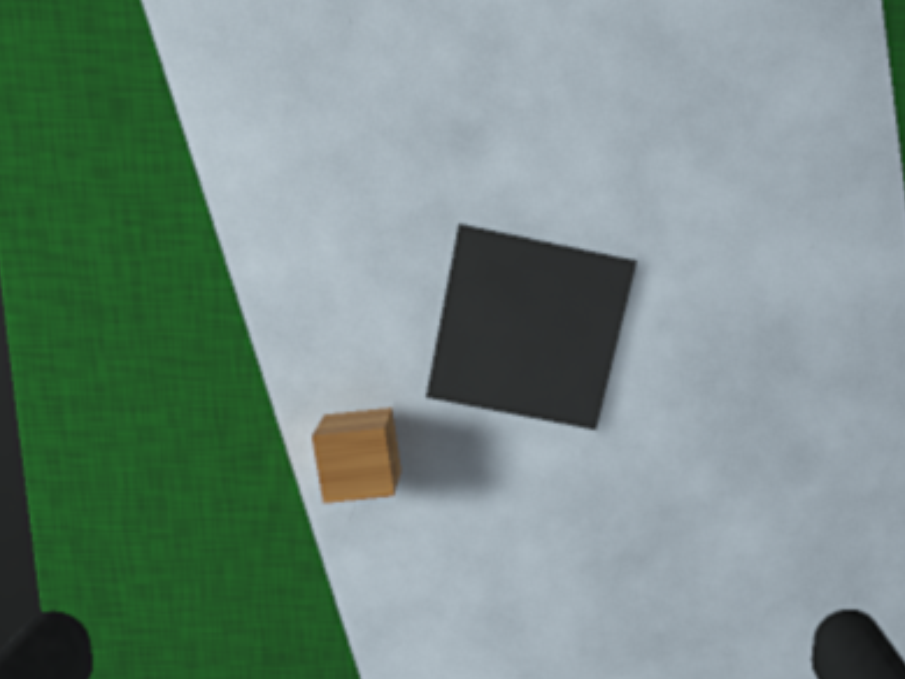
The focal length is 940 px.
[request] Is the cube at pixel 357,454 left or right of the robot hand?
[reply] Left
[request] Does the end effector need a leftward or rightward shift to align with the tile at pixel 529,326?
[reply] Right
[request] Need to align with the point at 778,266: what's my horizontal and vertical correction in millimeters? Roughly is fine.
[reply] Right: 115 mm, then up: 22 mm
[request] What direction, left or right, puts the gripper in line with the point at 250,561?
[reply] Left
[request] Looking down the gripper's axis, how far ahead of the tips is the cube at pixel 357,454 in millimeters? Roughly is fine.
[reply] 222 mm
